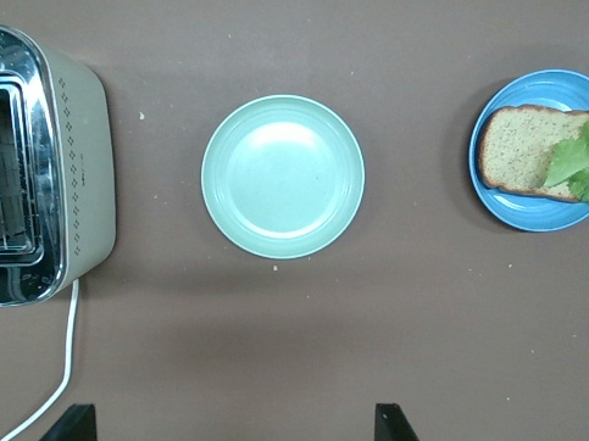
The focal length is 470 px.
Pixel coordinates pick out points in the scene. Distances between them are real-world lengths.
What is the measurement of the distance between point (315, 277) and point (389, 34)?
31.5 cm

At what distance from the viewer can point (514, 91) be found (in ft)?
1.968

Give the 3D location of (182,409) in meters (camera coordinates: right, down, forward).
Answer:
(-0.154, 0.260, 0.630)

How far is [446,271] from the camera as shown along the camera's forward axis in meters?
0.634

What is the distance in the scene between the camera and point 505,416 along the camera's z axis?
2.201ft

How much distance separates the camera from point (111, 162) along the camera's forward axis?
557 mm

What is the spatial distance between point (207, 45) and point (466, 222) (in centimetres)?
39.6

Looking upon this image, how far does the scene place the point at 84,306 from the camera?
1.964 ft

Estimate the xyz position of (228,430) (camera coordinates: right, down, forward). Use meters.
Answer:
(-0.091, 0.292, 0.639)

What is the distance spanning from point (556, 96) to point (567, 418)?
0.446 m

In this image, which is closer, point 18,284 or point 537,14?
point 18,284

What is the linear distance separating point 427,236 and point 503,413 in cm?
28.2

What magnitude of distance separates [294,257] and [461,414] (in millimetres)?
333

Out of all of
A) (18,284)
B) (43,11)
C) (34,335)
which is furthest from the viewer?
(34,335)

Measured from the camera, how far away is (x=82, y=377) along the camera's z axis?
611 millimetres

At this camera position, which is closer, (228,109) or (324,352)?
(228,109)

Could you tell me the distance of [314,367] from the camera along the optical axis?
0.637 m

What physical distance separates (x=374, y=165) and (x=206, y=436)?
0.433m

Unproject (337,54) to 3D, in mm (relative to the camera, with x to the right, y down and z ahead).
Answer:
(51, -203, 585)

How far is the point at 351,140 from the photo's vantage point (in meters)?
0.577

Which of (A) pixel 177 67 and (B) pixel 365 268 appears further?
(B) pixel 365 268

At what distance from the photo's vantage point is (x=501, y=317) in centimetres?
65.0

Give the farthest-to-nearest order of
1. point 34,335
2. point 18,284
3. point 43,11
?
point 34,335
point 43,11
point 18,284
